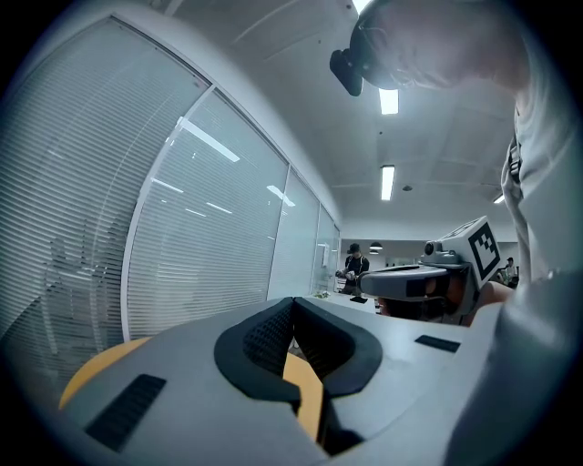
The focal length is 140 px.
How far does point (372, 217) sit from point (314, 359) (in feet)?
14.820

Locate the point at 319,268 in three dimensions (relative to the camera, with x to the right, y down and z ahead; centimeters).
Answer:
(51.0, 65.0, 251.6)

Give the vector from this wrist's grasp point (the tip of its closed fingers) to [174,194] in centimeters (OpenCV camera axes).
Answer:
(-67.1, -27.5, 51.1)

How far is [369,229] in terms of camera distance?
3842 millimetres

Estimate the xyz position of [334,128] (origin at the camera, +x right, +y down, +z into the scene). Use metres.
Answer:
(0.800, -1.973, 2.156)

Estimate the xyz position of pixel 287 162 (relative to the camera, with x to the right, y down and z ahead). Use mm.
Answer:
(-58, -884, 1591)

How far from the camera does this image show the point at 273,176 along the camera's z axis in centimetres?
139.8

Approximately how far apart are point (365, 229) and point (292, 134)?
335.7cm

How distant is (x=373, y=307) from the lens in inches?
65.83

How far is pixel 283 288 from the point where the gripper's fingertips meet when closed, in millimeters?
1573

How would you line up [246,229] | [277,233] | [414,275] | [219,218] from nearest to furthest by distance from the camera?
[414,275] → [219,218] → [246,229] → [277,233]

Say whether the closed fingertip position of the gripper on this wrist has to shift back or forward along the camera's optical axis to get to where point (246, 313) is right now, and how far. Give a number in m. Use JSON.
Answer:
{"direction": "back", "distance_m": 0.032}

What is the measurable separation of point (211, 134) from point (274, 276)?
4.548 feet

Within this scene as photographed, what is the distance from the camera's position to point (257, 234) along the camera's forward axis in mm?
1208

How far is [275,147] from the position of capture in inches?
54.11

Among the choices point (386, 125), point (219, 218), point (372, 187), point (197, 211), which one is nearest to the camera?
point (197, 211)

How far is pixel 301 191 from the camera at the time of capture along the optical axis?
75.62 inches

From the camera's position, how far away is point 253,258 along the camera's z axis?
3.828 ft

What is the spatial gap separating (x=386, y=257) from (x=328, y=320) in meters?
6.085

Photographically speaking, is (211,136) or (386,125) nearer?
(211,136)

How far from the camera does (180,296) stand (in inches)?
25.13

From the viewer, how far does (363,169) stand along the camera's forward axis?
2.998m

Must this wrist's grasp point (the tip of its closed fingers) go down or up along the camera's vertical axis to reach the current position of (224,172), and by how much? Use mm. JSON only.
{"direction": "up", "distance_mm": 503}

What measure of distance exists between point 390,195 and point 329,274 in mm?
2288

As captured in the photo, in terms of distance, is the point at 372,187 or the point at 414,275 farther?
the point at 372,187

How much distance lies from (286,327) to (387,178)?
2.946m

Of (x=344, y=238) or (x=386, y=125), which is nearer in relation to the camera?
(x=386, y=125)
